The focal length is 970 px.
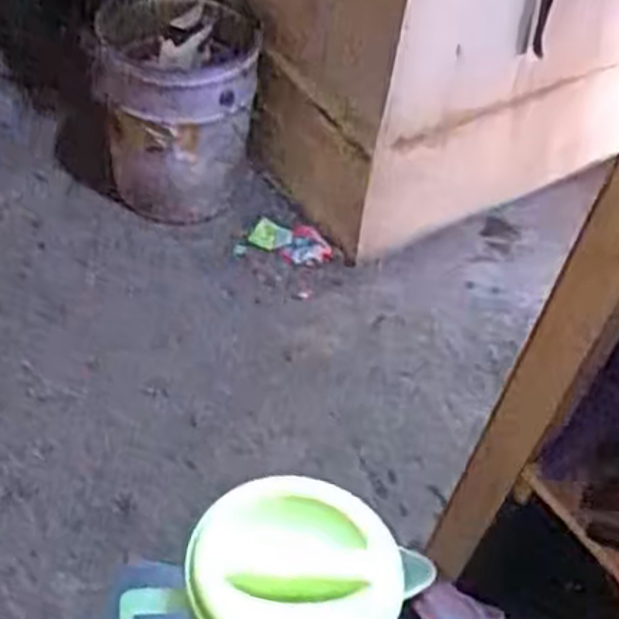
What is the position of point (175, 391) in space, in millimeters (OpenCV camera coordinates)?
(-226, 138, 1624)

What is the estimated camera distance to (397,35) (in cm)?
156.1

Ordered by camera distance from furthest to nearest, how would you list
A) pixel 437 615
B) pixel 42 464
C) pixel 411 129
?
pixel 411 129 > pixel 42 464 > pixel 437 615

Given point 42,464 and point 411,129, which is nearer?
point 42,464

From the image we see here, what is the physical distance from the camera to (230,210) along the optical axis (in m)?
1.76

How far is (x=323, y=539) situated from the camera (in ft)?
1.63

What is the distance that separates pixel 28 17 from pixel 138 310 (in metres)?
0.57

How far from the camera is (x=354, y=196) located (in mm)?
1754

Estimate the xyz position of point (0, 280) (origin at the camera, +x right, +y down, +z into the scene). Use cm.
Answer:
(-53.8, -5.1, 166.9)

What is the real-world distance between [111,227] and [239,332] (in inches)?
11.97

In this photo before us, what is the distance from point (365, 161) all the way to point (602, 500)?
3.337ft

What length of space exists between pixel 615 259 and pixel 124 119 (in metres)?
1.19

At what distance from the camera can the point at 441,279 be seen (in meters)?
1.77

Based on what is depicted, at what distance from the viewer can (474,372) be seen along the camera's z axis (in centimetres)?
164.3

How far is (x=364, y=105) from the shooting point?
5.434ft

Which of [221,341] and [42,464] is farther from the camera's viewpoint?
[221,341]

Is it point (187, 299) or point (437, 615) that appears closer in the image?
point (437, 615)

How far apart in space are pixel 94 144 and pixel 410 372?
2.316 feet

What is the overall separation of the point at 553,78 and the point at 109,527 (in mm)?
1106

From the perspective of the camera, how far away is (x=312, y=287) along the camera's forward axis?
5.751ft

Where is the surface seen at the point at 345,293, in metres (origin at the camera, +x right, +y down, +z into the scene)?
(0.062, -0.027, 1.751)

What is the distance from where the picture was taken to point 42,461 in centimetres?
149.7

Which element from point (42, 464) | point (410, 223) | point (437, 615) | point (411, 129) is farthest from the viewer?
point (410, 223)
